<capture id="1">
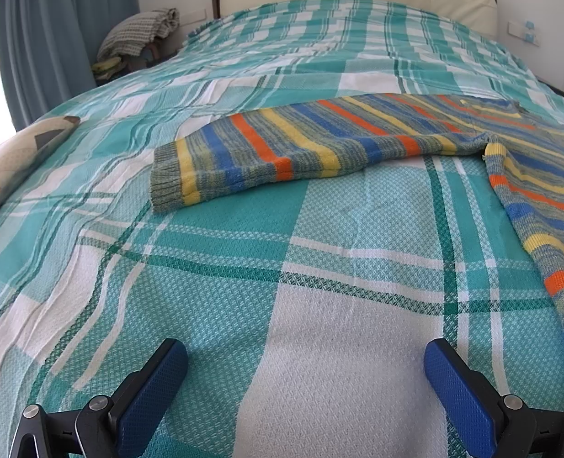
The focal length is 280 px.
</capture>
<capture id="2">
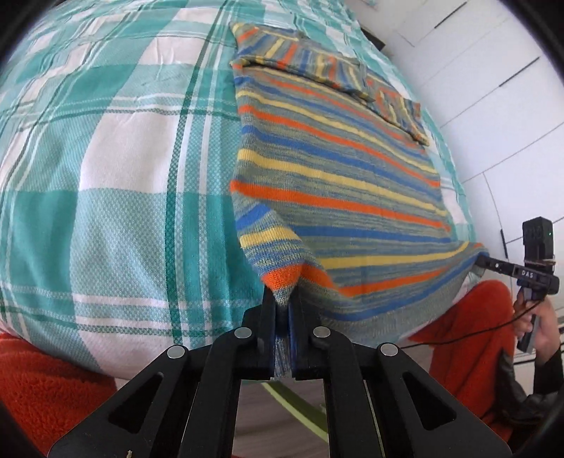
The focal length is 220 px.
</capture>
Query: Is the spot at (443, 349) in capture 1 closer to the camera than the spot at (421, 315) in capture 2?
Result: yes
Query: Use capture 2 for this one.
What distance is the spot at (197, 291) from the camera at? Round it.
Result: 0.13 meters
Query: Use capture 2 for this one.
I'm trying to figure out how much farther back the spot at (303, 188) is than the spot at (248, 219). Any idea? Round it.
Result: 0.05 meters
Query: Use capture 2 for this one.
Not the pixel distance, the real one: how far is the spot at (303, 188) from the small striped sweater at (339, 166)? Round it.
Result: 0.06 meters
